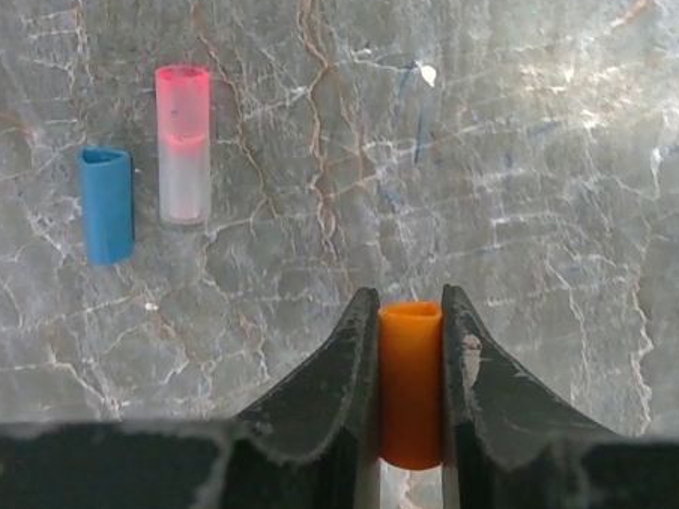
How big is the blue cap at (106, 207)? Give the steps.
Actual span ≈ 3.1 cm
Edge pixels: (105, 147), (108, 263)
Span in pixels = √((108 − 105)² + (263 − 147)²) = 116 px
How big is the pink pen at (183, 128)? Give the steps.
Actual span ≈ 4.0 cm
Edge pixels: (182, 65), (185, 224)
Span in pixels = √((185 − 182)² + (224 − 65)²) = 159 px
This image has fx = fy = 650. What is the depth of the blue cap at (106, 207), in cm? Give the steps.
Depth = focal length × actual span ÷ span in pixels = 650 × 3.1 ÷ 116 = 17.4 cm
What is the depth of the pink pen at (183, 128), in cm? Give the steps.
Depth = focal length × actual span ÷ span in pixels = 650 × 4.0 ÷ 159 = 16.4 cm
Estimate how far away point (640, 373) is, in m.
0.20
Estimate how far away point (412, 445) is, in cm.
11.8
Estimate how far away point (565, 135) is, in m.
0.17
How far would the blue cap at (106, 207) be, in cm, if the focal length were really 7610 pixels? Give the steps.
Depth = focal length × actual span ÷ span in pixels = 7610 × 3.1 ÷ 116 = 203.4 cm
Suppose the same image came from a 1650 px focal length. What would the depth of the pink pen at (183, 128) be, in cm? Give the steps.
Depth = focal length × actual span ÷ span in pixels = 1650 × 4.0 ÷ 159 = 41.5 cm
